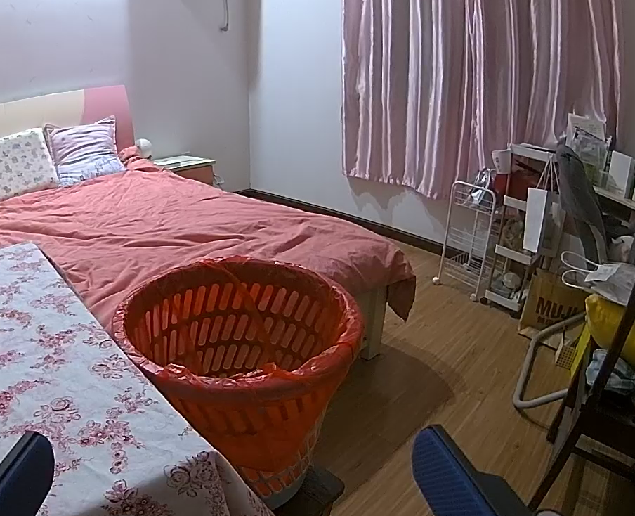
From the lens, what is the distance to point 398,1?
7.633ft

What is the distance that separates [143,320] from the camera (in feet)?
1.61

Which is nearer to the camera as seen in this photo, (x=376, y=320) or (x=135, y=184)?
(x=376, y=320)

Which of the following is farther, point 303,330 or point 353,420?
point 353,420

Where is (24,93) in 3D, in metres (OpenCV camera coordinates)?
(-1.672, -1.057, 2.041)

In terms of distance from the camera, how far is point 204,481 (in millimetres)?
266

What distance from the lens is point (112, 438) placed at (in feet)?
0.87

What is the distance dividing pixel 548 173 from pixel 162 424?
196.1 cm

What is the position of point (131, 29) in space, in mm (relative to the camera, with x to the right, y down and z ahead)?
(-1162, -1600, 2466)

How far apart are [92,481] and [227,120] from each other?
3.37 metres

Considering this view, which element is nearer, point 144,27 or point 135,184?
point 135,184

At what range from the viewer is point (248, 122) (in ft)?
11.39

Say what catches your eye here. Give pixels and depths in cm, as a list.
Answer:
- orange basket [236,344]: 62.1 cm
- bed [165,223]: 155.5 cm

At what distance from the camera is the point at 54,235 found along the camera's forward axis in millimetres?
1440

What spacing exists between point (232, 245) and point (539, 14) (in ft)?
6.58

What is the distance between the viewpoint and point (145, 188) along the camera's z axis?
6.638 ft

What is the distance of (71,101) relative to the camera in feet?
7.34

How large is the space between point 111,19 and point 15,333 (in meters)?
2.76
